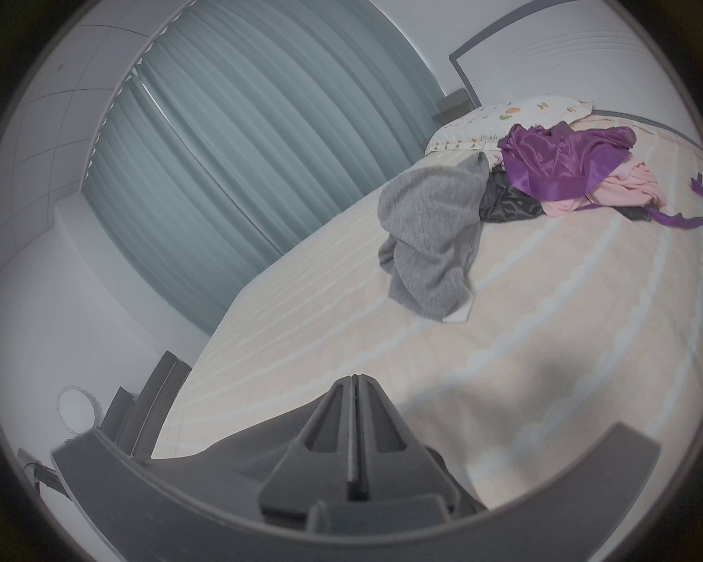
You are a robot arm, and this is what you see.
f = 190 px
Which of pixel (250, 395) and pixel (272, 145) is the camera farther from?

pixel (272, 145)

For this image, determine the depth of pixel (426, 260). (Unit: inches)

7.7

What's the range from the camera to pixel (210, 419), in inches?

12.3

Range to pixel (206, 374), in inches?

20.5

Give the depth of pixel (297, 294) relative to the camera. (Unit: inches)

20.3

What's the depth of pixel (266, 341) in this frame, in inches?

16.5

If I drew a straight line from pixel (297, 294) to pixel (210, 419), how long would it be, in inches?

15.4

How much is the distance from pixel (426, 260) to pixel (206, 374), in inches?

29.9

